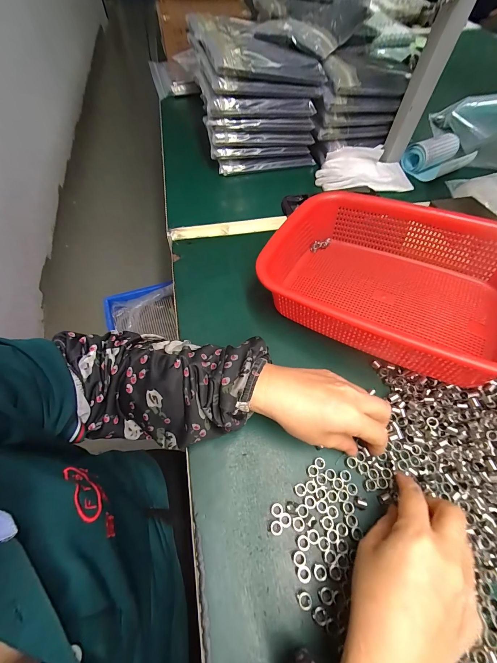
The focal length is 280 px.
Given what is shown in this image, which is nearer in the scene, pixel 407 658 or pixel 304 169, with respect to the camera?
pixel 407 658

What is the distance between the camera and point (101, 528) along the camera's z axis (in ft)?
0.694

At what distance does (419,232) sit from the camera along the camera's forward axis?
1.207 feet

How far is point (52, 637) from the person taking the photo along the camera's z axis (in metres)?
0.153

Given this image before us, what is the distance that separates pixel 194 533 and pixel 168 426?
0.095 meters

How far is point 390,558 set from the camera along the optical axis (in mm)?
186

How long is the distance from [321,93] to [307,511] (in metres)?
0.629

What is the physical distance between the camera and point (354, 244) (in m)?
0.424

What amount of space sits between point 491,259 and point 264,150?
1.361ft

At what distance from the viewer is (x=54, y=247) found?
62.71 inches

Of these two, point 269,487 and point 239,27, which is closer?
point 269,487

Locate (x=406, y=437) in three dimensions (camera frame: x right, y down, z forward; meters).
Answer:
(0.161, 0.108, 0.286)

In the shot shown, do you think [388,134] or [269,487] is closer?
[269,487]

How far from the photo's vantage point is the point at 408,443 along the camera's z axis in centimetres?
28.3

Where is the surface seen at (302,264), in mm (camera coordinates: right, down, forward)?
(81, -100, 417)

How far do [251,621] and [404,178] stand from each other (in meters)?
0.677

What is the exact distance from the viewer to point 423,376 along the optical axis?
0.312 metres

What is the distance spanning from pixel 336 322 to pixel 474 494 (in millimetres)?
201

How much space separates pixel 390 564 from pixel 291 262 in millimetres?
330

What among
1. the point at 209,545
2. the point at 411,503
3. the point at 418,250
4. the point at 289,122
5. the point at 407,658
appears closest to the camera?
the point at 407,658

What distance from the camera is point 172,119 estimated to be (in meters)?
0.745

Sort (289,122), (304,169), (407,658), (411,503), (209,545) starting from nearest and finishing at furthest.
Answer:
(407,658), (411,503), (209,545), (289,122), (304,169)

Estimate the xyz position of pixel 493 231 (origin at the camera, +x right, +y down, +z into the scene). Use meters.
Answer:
(0.285, -0.116, 0.325)
